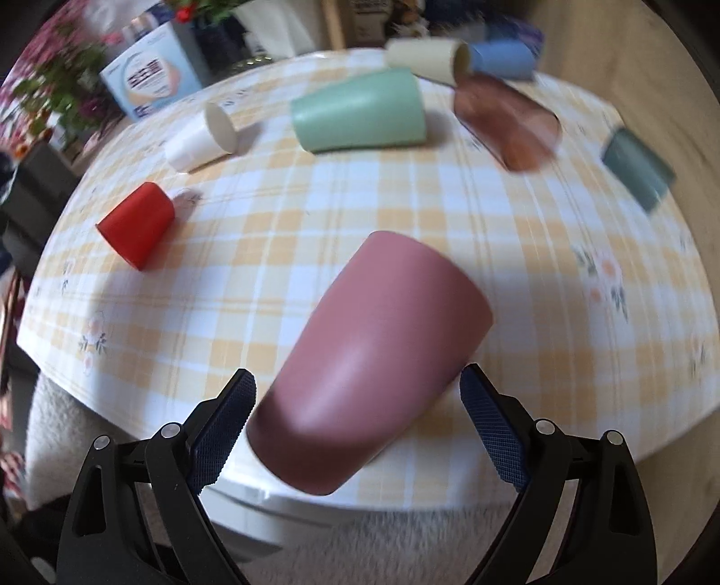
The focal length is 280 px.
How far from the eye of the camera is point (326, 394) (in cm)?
9.1

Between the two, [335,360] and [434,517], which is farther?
[434,517]

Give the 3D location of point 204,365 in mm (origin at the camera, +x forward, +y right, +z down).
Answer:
(165, -102, 45)

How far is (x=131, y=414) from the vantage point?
0.154 meters

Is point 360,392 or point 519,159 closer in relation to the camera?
point 360,392

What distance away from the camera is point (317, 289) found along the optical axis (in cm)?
17.6

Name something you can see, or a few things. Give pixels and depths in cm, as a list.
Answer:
- pink cup (373, 365): 8.9 cm
- checked tablecloth (314, 216): 20.0 cm

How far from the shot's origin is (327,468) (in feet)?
0.303

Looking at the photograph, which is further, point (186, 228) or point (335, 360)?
point (186, 228)

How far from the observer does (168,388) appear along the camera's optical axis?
160mm

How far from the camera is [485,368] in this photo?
14.4 cm

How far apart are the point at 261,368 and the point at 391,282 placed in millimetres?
108

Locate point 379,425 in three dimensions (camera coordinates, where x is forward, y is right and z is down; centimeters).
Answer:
(9.2, 0.8, 4.5)

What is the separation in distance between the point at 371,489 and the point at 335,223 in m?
0.174

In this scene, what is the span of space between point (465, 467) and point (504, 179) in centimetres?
21.9

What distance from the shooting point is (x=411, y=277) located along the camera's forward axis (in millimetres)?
91

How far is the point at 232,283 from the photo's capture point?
7.32 inches

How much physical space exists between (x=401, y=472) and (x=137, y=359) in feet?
0.696
